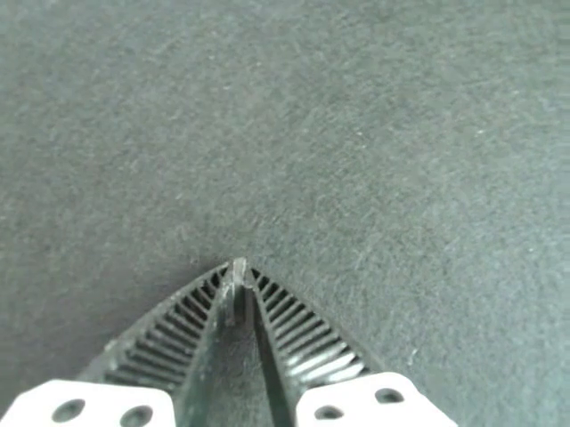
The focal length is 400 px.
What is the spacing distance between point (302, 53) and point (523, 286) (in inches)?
4.85

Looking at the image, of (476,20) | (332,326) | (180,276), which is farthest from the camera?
(476,20)

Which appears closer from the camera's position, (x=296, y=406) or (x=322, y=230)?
(x=296, y=406)

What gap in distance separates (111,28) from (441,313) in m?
0.170

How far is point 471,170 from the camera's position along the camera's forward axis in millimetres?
158

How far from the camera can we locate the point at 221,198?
15.0 cm

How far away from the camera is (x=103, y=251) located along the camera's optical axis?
14.3 centimetres

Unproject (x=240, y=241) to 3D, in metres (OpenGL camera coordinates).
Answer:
(-0.014, -0.012, -0.146)

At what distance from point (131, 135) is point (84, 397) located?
0.105 metres

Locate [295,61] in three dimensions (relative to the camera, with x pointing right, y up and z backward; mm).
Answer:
(7, 61, -168)

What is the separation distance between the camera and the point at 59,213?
0.477ft

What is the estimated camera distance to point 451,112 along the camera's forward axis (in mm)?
164

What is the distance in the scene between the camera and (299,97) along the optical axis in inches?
6.43

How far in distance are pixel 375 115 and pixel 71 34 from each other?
0.129 metres

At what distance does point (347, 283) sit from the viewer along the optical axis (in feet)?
0.471

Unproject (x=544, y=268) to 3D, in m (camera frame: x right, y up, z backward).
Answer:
(0.098, -0.022, -0.148)

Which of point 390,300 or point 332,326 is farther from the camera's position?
point 390,300

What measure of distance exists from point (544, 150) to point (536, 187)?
0.017 metres

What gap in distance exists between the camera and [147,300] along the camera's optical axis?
138mm

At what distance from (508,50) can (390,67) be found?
0.176ft

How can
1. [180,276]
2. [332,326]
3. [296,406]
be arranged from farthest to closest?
[180,276], [332,326], [296,406]

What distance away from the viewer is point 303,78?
0.544ft

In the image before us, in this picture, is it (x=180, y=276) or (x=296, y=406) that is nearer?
(x=296, y=406)
